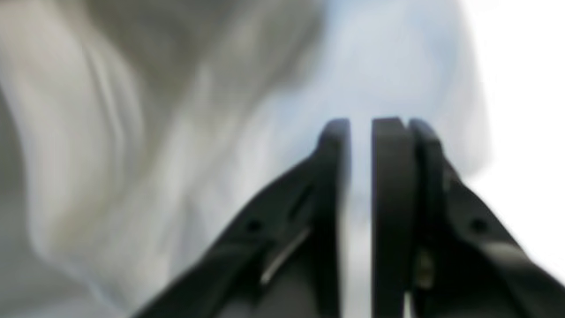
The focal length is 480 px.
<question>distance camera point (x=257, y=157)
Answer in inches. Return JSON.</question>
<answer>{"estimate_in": 7.8}</answer>
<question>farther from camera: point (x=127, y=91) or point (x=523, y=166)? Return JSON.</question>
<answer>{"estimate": "point (x=523, y=166)"}</answer>
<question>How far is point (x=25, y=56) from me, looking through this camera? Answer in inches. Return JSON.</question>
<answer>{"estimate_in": 6.6}</answer>
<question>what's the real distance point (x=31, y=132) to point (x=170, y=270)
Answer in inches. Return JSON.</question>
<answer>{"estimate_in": 2.4}</answer>
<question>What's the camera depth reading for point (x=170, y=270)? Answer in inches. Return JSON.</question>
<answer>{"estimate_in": 7.0}</answer>
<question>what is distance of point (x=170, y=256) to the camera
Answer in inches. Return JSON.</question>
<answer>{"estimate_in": 7.0}</answer>
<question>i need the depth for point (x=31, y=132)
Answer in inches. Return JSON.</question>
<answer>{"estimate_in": 6.5}</answer>
